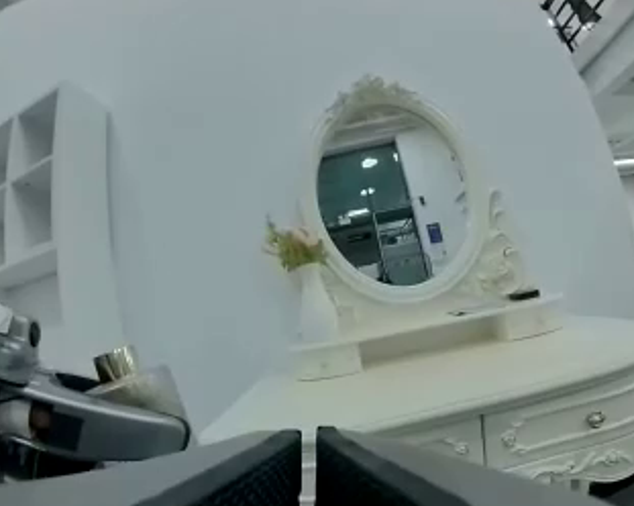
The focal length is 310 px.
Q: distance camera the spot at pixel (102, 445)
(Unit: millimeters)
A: 126 mm
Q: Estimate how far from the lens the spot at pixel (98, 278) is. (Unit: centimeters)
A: 90.2 cm
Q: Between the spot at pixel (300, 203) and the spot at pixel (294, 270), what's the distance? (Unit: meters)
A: 0.217 m
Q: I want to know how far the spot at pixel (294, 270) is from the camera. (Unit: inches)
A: 31.8 in
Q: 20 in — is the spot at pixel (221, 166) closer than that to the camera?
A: no
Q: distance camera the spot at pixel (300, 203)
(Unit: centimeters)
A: 90.5 cm
